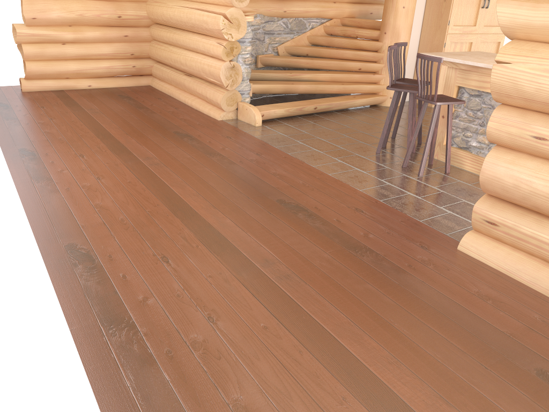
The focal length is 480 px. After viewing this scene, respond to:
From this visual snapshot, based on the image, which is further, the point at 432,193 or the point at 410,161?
the point at 410,161

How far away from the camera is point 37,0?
8093 mm

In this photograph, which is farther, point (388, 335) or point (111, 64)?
point (111, 64)

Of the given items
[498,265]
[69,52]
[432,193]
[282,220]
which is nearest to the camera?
[498,265]

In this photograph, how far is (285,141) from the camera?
21.3ft

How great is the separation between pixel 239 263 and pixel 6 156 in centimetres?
350

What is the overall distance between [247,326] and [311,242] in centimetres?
119

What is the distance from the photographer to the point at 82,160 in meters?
5.42

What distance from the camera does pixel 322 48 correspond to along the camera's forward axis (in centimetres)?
887

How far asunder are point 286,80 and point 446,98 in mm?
3638

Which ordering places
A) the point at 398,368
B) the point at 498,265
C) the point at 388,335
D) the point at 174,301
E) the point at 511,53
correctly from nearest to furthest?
the point at 398,368, the point at 388,335, the point at 174,301, the point at 511,53, the point at 498,265

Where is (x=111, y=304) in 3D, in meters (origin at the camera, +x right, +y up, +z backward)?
(-1.04, -0.62, -3.02)

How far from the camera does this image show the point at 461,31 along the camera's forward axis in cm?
866

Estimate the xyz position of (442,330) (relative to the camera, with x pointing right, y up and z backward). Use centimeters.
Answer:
(104, -77, -295)

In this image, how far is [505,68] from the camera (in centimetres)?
335

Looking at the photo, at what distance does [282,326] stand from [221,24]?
5.12 m

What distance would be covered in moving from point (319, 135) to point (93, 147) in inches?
120

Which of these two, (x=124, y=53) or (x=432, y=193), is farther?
(x=124, y=53)

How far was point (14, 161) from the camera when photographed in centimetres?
527

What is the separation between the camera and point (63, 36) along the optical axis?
27.8 ft

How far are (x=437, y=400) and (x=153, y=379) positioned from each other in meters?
1.46

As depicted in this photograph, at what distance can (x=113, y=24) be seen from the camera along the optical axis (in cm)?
888

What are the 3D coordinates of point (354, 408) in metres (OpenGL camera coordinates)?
(0.39, -1.00, -2.36)
